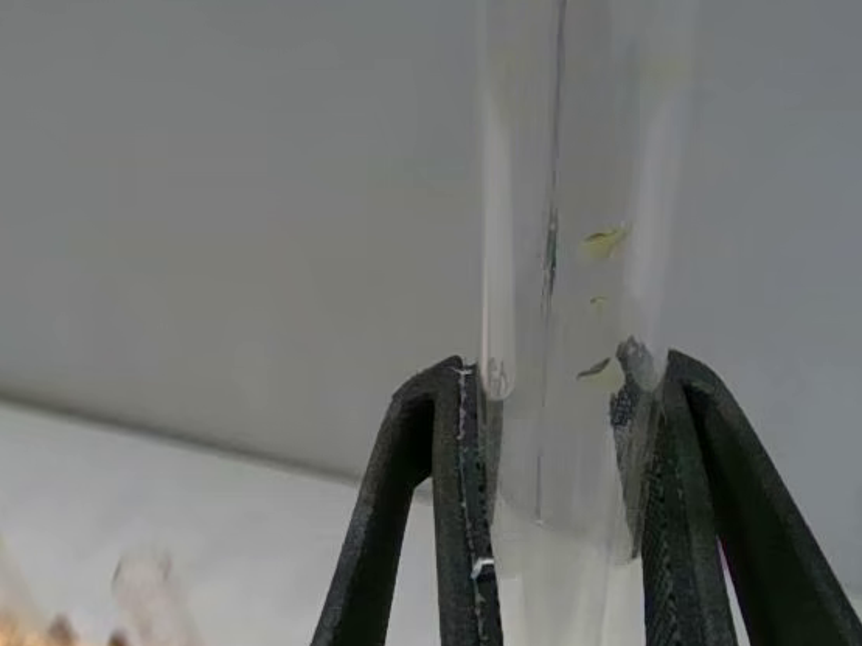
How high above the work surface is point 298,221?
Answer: 7.1 inches.
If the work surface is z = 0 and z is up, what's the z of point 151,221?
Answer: 6.5 inches.
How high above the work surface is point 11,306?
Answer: 3.4 inches.
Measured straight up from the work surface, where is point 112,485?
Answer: 0.0 inches.
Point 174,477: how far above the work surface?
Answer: 0.0 inches.
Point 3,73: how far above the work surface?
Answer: 9.3 inches.
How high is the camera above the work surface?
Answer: 18.0 inches.
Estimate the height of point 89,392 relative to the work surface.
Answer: 1.0 inches.
